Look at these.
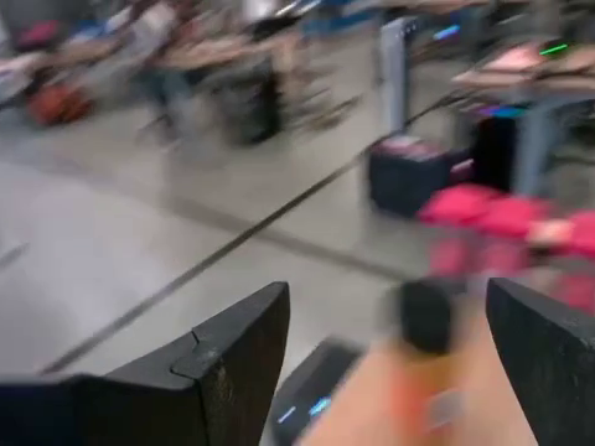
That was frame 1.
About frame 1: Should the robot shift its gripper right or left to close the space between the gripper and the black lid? right
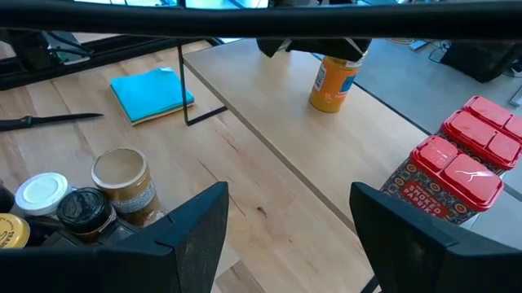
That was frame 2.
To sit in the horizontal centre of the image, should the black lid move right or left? right
